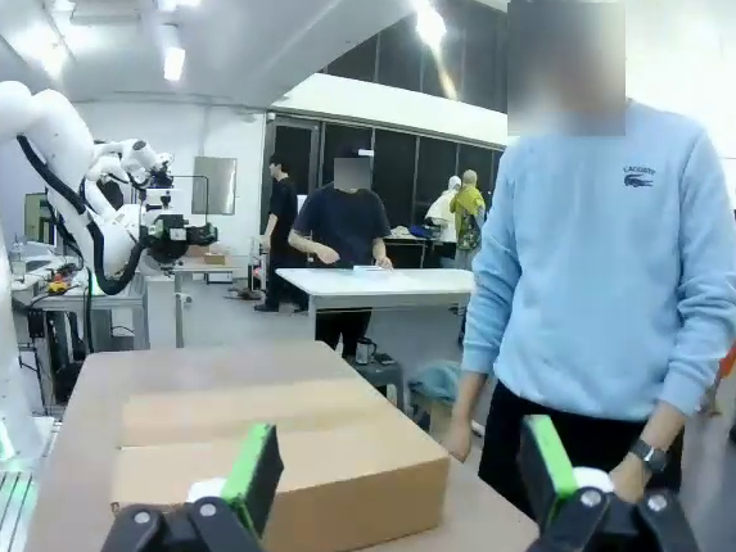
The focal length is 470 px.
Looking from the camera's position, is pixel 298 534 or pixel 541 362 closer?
pixel 298 534

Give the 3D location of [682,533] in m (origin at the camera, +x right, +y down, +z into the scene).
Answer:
(0.063, 0.051, 0.068)

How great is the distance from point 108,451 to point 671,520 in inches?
28.77

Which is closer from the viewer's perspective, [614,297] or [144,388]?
[614,297]

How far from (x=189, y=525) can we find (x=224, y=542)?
0.013 metres

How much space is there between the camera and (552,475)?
102mm

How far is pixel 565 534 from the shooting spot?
0.257ft

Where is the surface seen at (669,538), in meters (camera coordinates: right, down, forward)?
(0.060, 0.051, 0.068)

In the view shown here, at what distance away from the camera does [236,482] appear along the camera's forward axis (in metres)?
0.104

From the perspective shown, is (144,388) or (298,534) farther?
(144,388)

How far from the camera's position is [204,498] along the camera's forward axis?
0.094 m

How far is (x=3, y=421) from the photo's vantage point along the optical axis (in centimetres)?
71.1

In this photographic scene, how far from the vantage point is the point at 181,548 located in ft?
0.281

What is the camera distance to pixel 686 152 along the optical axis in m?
0.531

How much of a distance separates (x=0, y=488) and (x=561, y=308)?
1.049 m

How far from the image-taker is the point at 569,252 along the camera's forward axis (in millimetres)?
660

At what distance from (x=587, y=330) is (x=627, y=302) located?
2.98 inches

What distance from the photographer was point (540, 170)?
69.5cm

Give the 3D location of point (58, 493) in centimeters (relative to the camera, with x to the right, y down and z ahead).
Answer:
(-41.3, 28.6, 47.9)

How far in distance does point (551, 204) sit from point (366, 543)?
54.2cm

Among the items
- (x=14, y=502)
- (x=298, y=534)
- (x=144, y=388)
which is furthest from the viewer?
(x=144, y=388)

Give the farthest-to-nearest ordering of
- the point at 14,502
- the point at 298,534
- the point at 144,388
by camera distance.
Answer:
the point at 144,388, the point at 14,502, the point at 298,534

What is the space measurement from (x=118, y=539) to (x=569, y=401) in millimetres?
689
